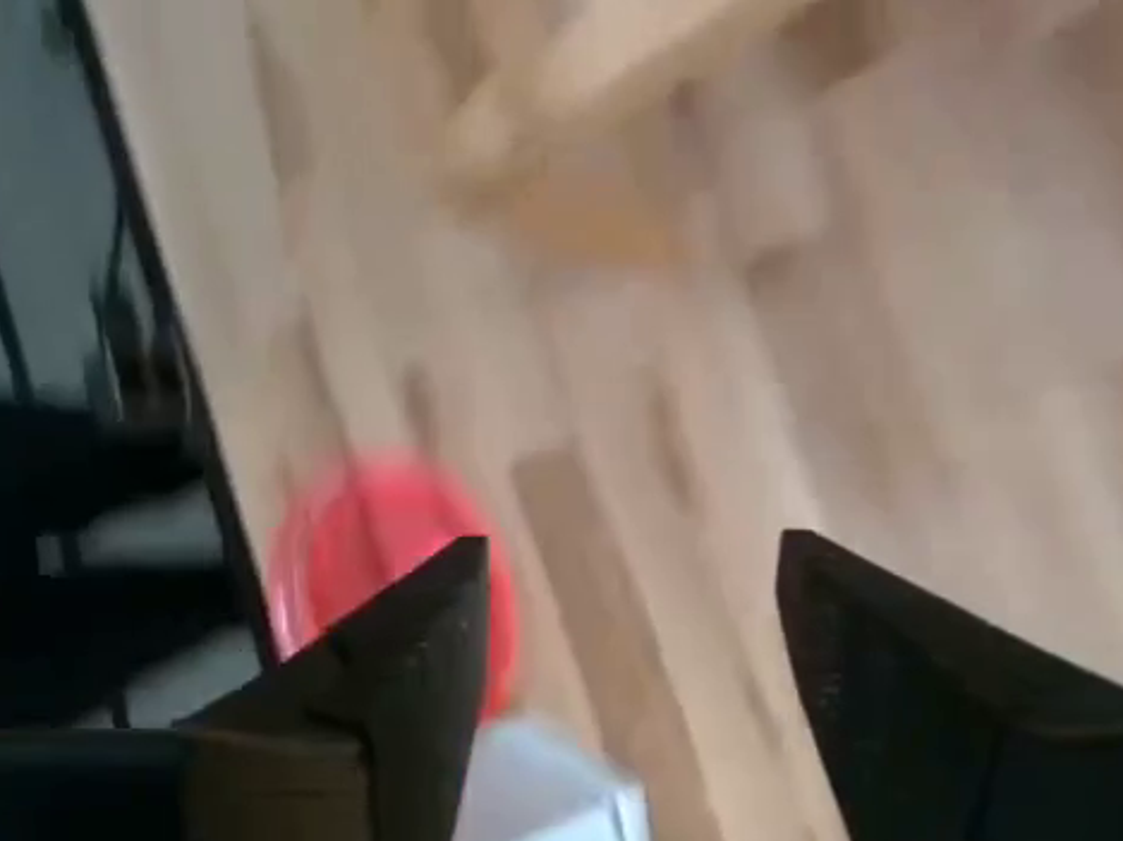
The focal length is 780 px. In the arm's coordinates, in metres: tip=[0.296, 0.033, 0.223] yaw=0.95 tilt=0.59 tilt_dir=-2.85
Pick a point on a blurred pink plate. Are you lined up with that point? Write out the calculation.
Blurred pink plate: pixel (357, 552)
Going straight down, the gripper lands at: (856, 472)
Error right in the image ≈ -0.259 m
Error up in the image ≈ -0.052 m
Image right, in the arm's axes = (cos(yaw), sin(yaw)) = (cos(0.95), sin(0.95)) = (0.582, 0.813)
Image up, in the arm's axes = (-sin(yaw), cos(yaw)) = (-0.813, 0.582)
Move = error right × image right + error up × image up = -0.259 × (0.582, 0.813) + (-0.052) × (-0.813, 0.582) = (-0.108, -0.241) m
Goal = tip + move = (0.296, 0.033) + (-0.108, -0.241) = (0.188, -0.208) m
Distance to move = √((-0.108)² + (-0.241)²) = 0.264 m
Lined up (within 0.02 m)? 0.264 ≥ 0.02, so no
